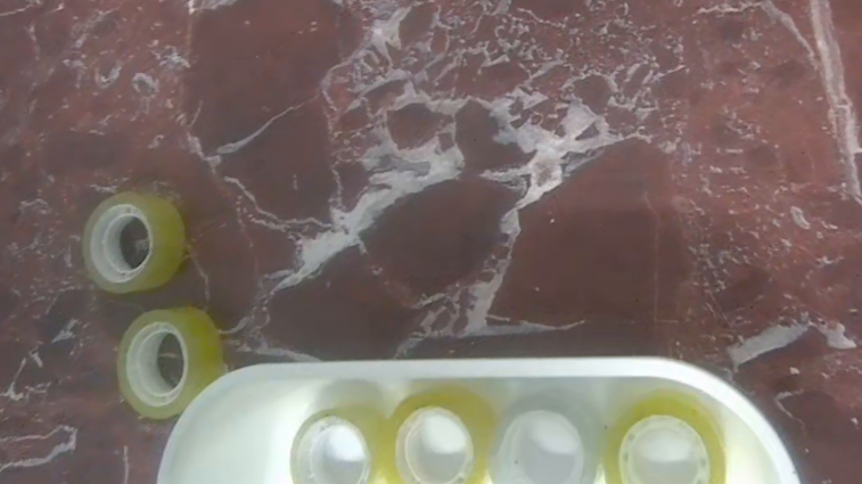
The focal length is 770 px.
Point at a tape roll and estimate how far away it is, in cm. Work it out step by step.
Location: (138, 232)
Endpoints: (82, 242), (185, 242)
Span in the image = 185 - 82 = 103 px
Physical span ≈ 5.2 cm
Depth = focal length * physical span / span in the image = 770 * 5.2 / 103 = 38.9 cm
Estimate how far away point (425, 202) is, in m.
0.359
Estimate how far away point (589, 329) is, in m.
0.335
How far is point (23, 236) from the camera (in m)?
0.413
